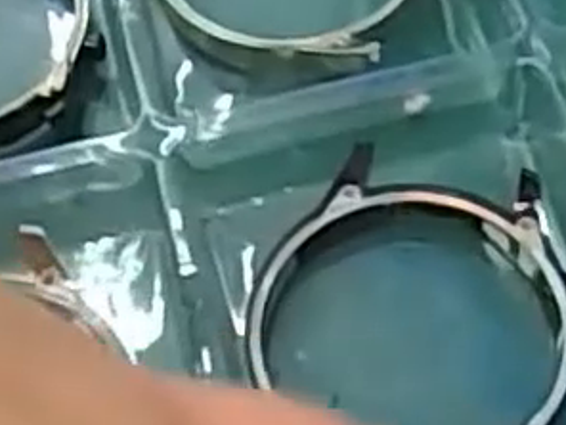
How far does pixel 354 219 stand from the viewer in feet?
0.626

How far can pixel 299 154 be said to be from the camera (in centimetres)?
20.4

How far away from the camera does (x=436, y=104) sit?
0.206 meters

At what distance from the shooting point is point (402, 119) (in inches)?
8.07

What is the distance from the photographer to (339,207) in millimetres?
191

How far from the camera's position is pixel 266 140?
0.205 meters

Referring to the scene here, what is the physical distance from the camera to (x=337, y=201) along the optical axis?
0.191 m

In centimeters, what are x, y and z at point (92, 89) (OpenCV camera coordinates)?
(-3.1, -2.1, 21.8)

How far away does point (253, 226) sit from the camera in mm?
199

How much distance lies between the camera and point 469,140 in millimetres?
203
